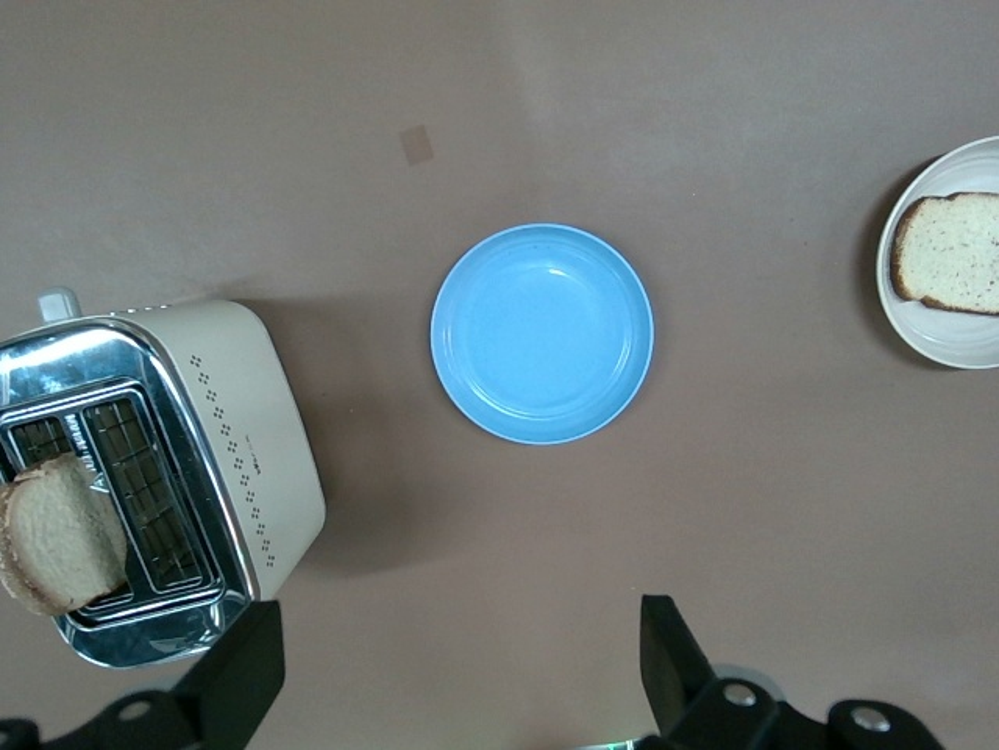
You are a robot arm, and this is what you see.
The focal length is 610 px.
Viewed in portrait after a clockwise quarter-turn, does the bread slice seen at [64, 547] lie toward the top or bottom?
top
Does moving the bread slice seen at [64, 547] to the image centre require decreasing its x-coordinate?
no
If the image were displayed upside down on a monitor, which of the bread slice seen at [64, 547] or the toaster seen at [172, 399] would a viewer see further down the screen?
the toaster
